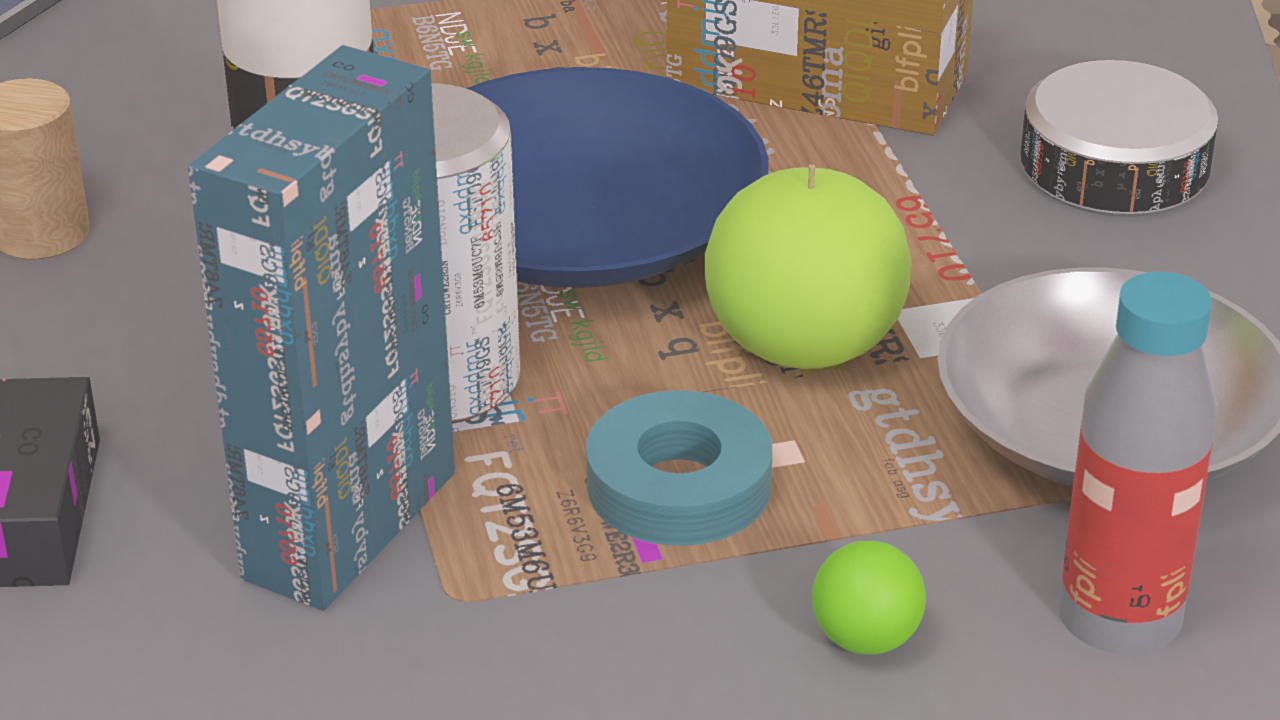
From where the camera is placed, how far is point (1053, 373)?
1035 millimetres

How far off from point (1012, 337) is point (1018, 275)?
0.070 m

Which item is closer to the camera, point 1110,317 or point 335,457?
point 335,457

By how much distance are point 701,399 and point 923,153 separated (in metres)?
0.237

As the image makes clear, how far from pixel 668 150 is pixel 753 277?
0.558 ft

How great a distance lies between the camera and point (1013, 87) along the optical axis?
122.6 cm

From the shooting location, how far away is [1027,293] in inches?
40.99

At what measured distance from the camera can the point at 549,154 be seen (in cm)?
116.4

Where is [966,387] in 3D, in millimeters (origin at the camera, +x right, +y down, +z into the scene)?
(128, 11, 1005)

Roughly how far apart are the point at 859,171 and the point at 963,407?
219mm

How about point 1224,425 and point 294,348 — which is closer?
point 294,348

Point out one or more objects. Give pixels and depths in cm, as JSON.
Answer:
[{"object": "bottle", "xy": [1141, 470], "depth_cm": 86.0}, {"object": "ball", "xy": [868, 597], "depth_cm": 88.5}]

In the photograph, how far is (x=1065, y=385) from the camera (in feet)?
3.374

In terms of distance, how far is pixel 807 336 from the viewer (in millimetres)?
1005

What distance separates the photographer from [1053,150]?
1129 mm

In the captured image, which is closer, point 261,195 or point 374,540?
point 261,195

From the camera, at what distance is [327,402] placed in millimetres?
886

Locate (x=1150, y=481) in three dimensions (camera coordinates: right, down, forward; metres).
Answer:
(0.171, 0.041, 0.862)
